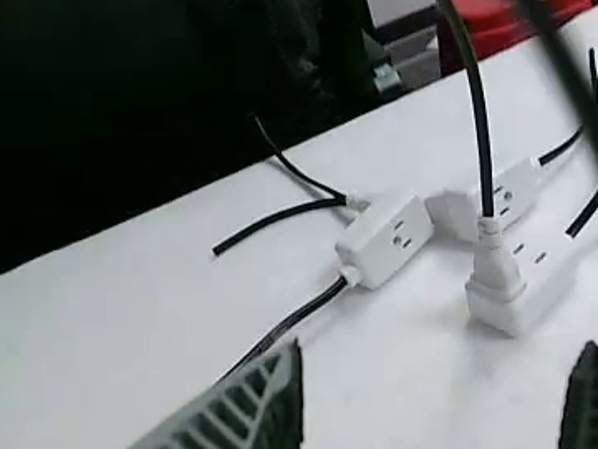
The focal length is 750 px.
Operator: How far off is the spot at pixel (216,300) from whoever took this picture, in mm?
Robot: 344 mm
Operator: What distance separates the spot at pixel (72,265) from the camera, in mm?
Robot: 392 mm
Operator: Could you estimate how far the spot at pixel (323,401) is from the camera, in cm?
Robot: 28.8 cm
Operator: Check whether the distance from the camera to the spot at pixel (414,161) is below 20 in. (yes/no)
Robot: Yes
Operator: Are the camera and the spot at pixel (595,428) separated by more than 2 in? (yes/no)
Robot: Yes
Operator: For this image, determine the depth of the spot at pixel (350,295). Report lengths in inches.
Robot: 12.7 in
